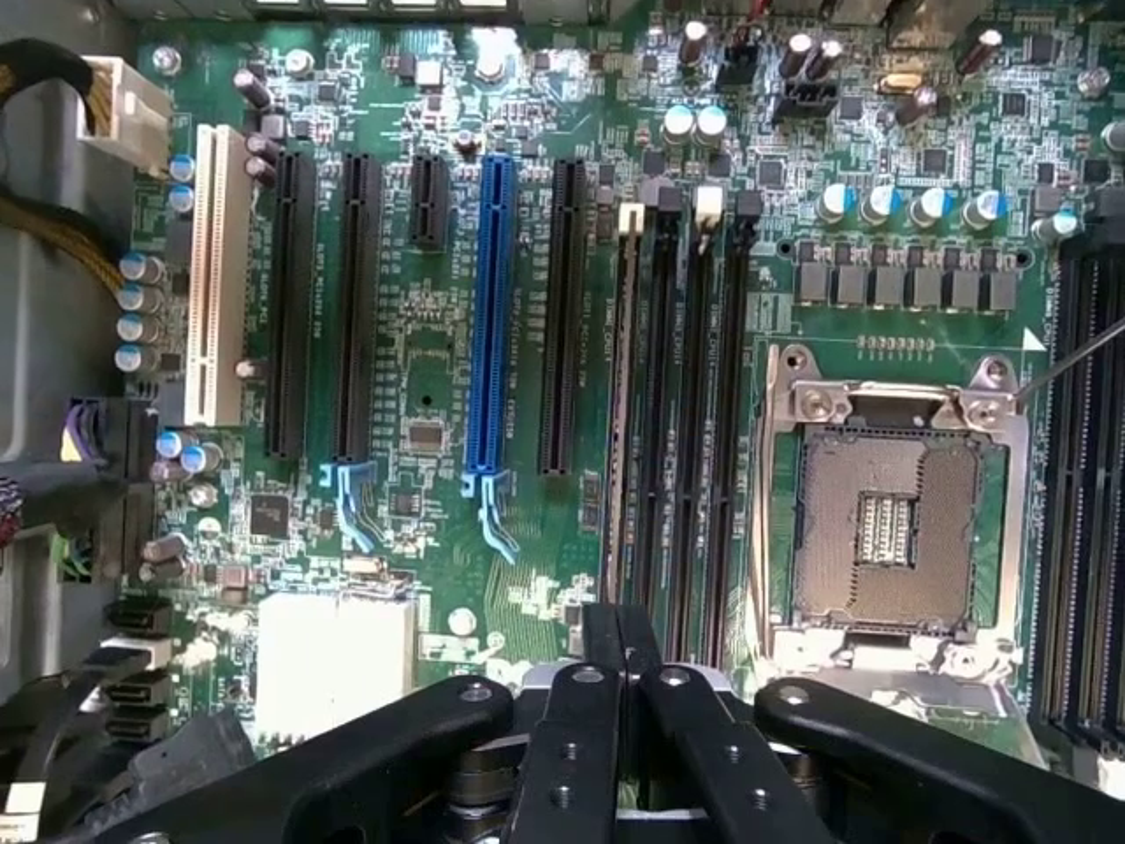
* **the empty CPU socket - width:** 4.7 cm.
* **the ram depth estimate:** 20.1 cm.
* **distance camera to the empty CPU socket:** 19.8 cm.
